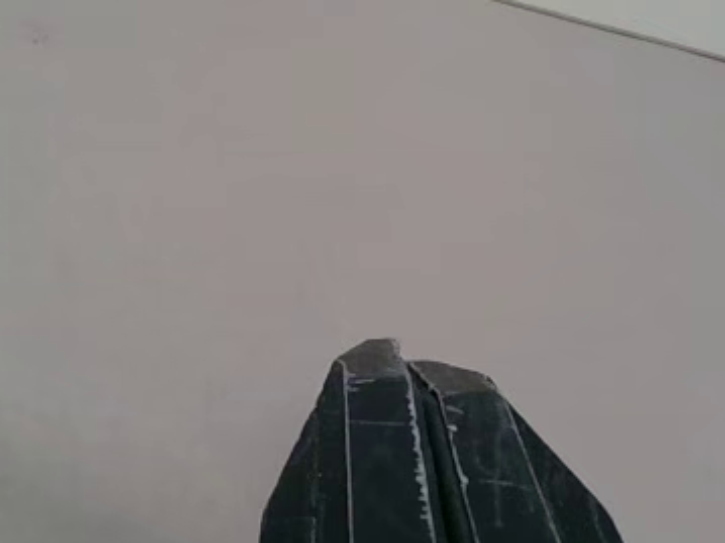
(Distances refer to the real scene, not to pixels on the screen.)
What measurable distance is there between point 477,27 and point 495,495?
0.762 ft

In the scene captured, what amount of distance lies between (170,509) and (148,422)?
0.017 m

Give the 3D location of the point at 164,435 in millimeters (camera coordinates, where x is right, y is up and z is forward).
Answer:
(-34, -28, 134)

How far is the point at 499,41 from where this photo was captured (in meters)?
0.271

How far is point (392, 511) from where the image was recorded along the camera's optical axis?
0.062m

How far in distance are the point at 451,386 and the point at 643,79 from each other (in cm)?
24.0

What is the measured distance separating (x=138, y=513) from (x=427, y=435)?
70 mm

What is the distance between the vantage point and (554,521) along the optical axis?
0.208ft

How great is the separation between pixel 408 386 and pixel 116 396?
0.078 m

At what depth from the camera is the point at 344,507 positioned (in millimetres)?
63

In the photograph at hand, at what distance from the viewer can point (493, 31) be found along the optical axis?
0.274 metres

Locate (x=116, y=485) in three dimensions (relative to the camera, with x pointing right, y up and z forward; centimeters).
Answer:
(-4.0, -3.5, 12.5)

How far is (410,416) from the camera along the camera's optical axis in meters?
0.072

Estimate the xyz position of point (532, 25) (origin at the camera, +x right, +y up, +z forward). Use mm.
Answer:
(59, 85, 286)

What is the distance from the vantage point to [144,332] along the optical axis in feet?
0.483

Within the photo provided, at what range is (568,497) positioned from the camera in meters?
0.066

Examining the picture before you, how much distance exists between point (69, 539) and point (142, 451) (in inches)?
0.74

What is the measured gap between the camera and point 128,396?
137mm
